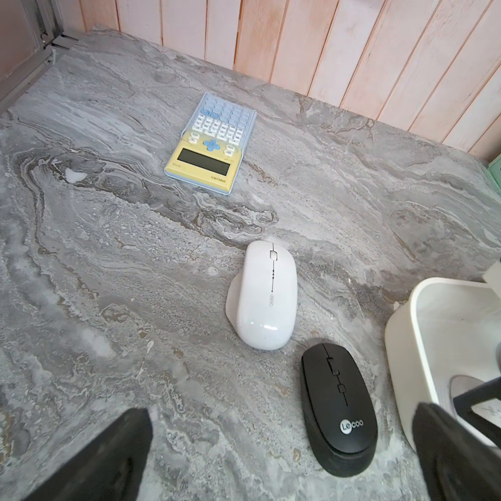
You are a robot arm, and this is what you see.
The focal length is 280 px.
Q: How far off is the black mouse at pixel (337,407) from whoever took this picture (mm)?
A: Approx. 227 mm
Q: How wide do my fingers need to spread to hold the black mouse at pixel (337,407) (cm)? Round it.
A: Approx. 6 cm
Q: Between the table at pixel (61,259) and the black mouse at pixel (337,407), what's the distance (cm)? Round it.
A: Approx. 27 cm
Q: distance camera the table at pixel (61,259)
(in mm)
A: Approx. 254 mm
